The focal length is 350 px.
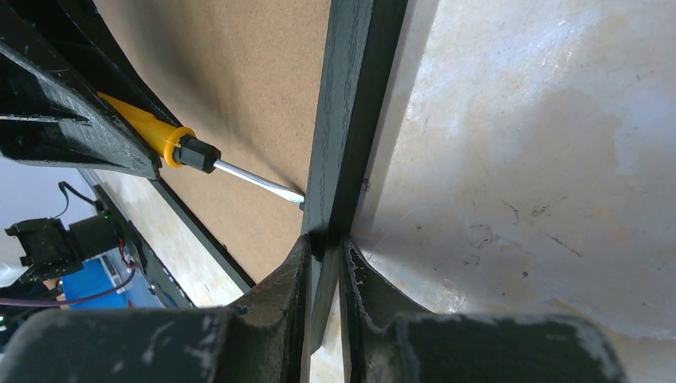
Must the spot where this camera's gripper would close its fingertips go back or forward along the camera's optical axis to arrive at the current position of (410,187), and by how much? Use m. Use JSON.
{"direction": "back", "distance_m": 0.031}

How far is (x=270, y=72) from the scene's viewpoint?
0.429 ft

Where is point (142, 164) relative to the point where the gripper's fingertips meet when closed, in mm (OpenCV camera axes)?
(-86, -34, 8)

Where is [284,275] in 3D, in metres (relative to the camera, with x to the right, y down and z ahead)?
(-0.015, 0.023, 0.097)

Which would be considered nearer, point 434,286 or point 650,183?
point 650,183

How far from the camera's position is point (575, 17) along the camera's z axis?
71mm

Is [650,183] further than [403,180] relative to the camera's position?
No

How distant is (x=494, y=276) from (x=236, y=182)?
13.9 cm

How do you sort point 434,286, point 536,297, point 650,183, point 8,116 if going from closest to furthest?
point 650,183 < point 536,297 < point 434,286 < point 8,116

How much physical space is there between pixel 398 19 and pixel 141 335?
0.316 feet

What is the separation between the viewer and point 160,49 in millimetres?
199

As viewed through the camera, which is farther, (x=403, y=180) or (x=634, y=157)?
(x=403, y=180)

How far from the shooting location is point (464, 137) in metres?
0.098

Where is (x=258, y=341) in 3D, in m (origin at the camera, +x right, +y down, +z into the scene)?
(-0.010, 0.018, 0.042)

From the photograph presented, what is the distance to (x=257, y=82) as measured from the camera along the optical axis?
14.0 cm

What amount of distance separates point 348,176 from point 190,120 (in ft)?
0.427

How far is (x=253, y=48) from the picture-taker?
5.27 inches

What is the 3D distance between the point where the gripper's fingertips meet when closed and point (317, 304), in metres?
0.041

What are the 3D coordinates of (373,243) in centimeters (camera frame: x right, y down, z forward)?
(1.4, 2.1, 14.2)

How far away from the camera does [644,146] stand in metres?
0.070

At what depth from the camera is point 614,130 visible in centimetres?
7.3

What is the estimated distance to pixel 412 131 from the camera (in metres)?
0.109

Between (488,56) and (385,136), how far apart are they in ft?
0.136

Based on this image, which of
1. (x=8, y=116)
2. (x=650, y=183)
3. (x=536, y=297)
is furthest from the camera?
(x=8, y=116)

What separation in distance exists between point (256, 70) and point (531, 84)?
0.099 m

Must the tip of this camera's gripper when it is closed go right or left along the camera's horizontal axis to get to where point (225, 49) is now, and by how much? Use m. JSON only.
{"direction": "left", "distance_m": 0.045}

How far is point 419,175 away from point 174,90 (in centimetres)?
16.5
